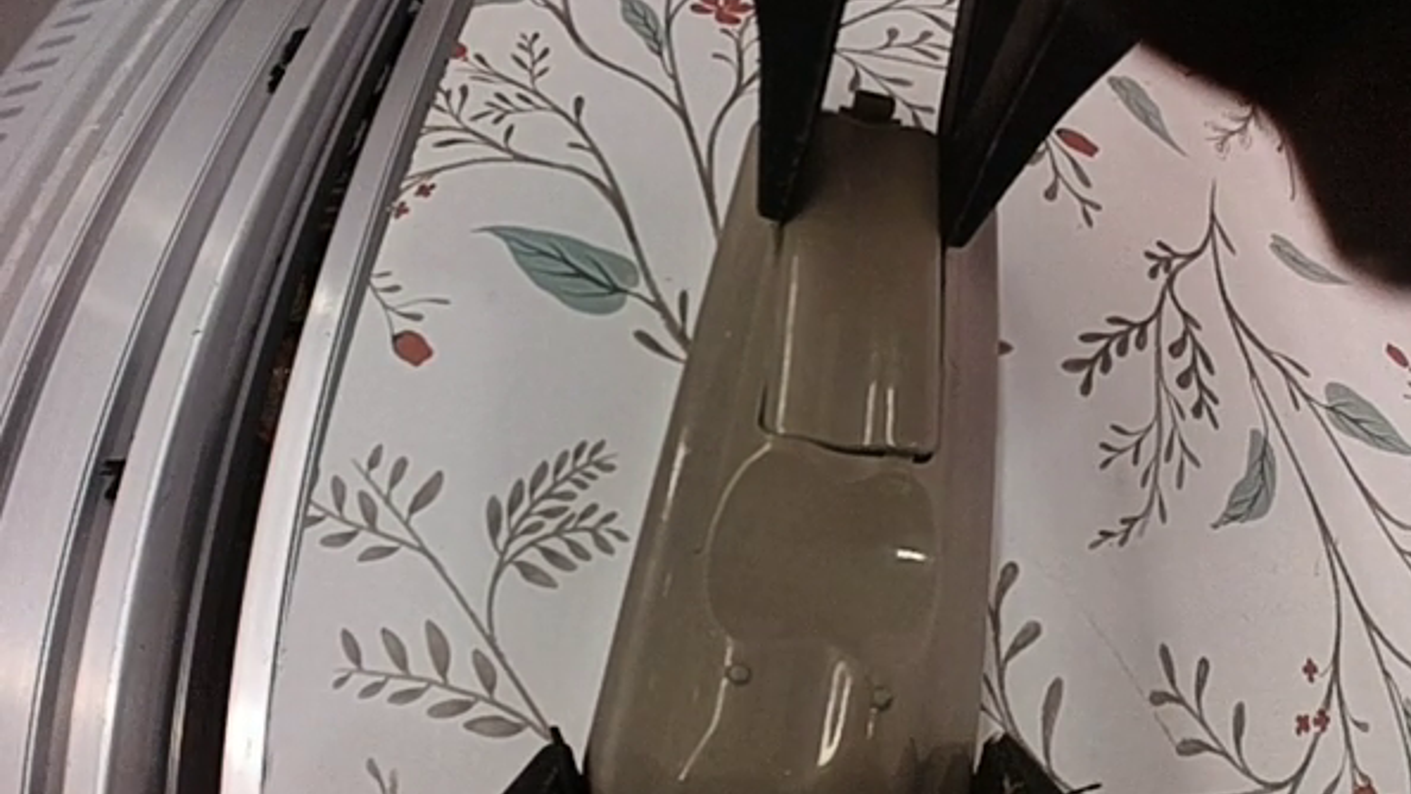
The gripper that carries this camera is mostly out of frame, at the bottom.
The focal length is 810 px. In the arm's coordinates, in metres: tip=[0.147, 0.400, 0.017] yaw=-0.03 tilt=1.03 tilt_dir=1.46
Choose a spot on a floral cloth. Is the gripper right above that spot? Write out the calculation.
Floral cloth: pixel (1253, 605)
Going straight down, the gripper lands at: (774, 775)
Error right in the image ≈ 0.089 m
Error up in the image ≈ 0.022 m
Image right, in the arm's axes = (cos(yaw), sin(yaw)) = (cos(-0.03), sin(-0.03)) = (1.000, -0.030)
Image up, in the arm's axes = (-sin(yaw), cos(yaw)) = (0.030, 1.000)
Move = error right * image right + error up * image up = 0.089 * (1.000, -0.030) + 0.022 * (0.030, 1.000) = (0.090, 0.019) m
New position = tip + move = (0.147, 0.400) + (0.090, 0.019) = (0.237, 0.419) m
Distance to move = sqrt(0.090^2 + 0.019^2) = 0.092 m
Lined up (within 0.02 m)? 0.092 >= 0.02, so no
